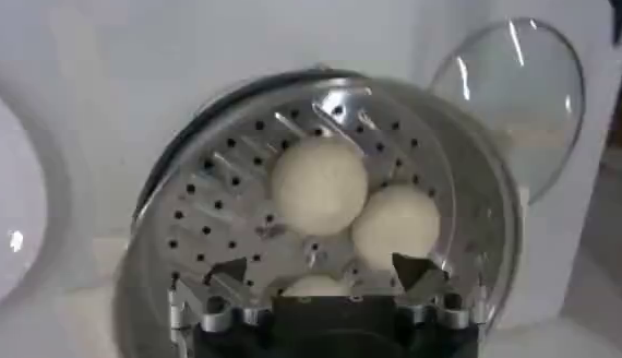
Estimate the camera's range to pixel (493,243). approximately 30.3 cm
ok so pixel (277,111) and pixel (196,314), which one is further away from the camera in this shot pixel (277,111)
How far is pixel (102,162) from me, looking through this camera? approximately 37.3 cm
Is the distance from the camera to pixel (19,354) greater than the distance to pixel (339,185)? yes
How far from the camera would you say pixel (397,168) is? approximately 31.4 cm
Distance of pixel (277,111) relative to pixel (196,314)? approximately 17.4 cm
